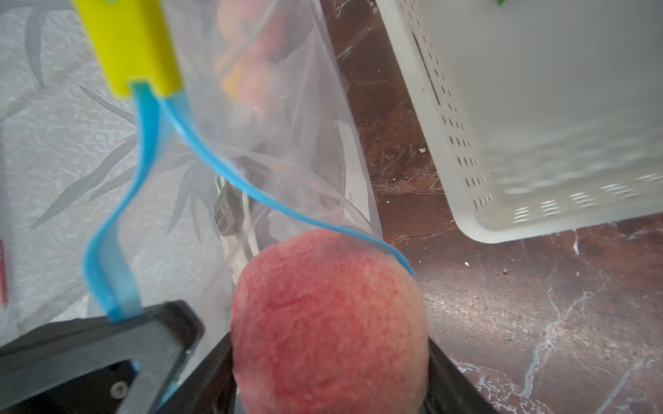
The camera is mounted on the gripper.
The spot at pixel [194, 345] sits 79mm from the camera.
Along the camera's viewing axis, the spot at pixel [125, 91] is 51mm out.
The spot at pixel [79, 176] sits 436mm from the camera.
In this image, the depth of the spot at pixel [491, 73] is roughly 197mm.
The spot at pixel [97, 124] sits 454mm from the camera.
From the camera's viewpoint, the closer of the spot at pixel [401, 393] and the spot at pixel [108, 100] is the spot at pixel [401, 393].
